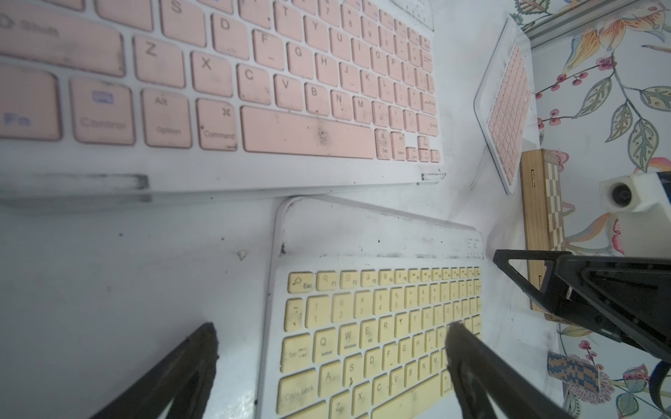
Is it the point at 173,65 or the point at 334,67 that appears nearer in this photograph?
the point at 173,65

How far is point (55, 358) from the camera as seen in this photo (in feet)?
0.234

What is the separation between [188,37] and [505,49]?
44.9cm

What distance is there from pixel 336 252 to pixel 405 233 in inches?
2.65

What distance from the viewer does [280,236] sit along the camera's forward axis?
0.114 m

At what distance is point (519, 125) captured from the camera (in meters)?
0.376

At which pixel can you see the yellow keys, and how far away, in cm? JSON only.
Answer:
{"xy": [381, 319], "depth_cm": 15.2}

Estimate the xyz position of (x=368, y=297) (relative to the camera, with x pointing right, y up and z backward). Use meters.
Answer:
(0.022, -0.054, -0.147)

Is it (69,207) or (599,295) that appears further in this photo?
(599,295)

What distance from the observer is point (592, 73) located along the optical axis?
0.467 m

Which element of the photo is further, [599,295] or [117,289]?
[599,295]

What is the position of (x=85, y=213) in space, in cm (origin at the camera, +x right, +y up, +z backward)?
(-8.1, -0.3, -7.6)

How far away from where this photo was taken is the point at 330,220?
0.445 feet

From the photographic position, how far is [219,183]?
0.301ft

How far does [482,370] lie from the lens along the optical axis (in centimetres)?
7.3

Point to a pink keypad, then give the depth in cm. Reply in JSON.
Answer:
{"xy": [254, 83], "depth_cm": 9.9}

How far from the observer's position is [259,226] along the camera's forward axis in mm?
112

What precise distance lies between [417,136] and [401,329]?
13.2 cm

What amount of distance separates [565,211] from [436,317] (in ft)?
1.769
